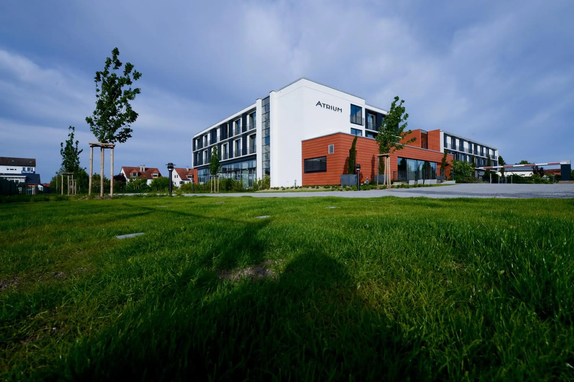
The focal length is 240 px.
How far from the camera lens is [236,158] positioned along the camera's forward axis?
131 ft

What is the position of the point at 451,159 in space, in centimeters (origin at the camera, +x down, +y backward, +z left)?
(-533, -4103, -2759)

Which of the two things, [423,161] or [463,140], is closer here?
[423,161]

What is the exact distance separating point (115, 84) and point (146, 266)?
1585 centimetres

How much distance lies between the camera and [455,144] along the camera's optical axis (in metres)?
49.1

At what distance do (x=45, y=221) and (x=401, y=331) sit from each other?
5.94 m

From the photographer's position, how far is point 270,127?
31922 millimetres

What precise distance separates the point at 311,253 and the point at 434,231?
1351mm

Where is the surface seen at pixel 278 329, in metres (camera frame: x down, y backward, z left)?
(0.67, -1.18, 0.04)

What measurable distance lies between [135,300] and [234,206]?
17.5ft

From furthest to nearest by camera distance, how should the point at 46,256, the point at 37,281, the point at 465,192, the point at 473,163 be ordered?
the point at 473,163
the point at 465,192
the point at 46,256
the point at 37,281

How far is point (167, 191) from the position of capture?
34.6 metres

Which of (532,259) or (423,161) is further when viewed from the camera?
(423,161)

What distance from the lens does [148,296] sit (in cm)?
147

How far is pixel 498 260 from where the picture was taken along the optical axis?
171 cm

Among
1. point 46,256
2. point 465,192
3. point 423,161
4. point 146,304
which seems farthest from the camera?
point 423,161

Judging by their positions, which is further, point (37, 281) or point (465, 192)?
point (465, 192)

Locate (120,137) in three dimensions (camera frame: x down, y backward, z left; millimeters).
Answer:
(-3058, -14000, 9557)

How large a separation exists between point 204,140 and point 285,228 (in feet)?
168

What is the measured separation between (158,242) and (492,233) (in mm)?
3295

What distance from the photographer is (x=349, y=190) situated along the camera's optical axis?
1869 cm

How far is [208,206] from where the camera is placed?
7.10 meters

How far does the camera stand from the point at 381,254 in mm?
1998
